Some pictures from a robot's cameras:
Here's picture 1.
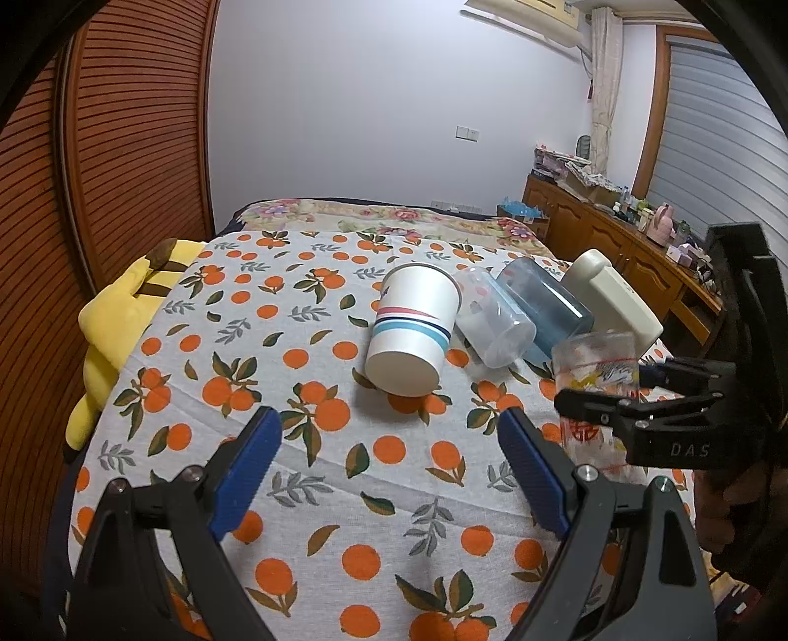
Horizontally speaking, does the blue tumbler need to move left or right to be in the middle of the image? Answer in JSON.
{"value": "left"}
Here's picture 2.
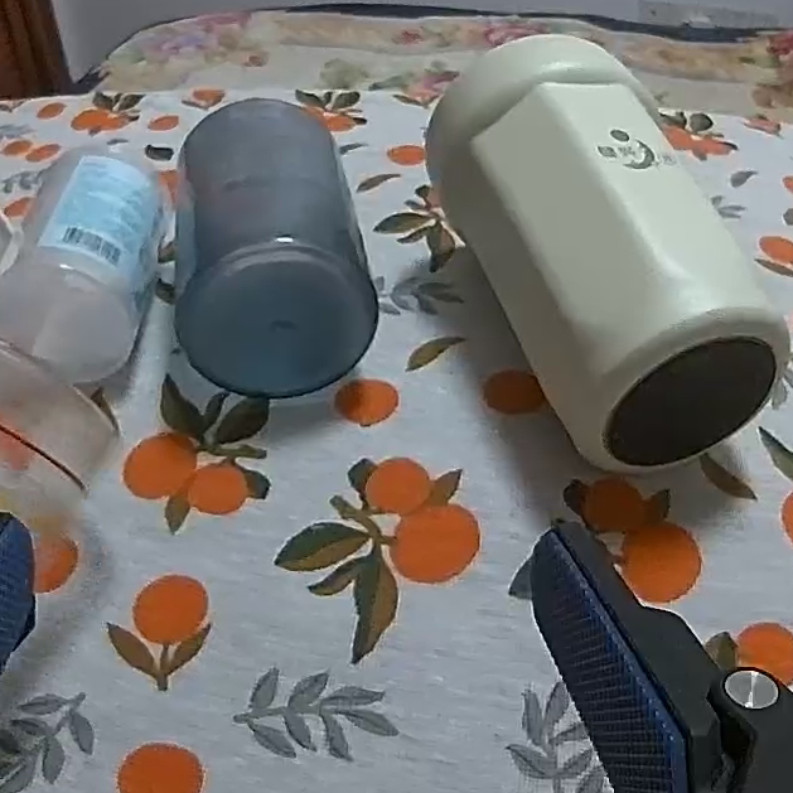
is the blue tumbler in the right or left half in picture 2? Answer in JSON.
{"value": "left"}
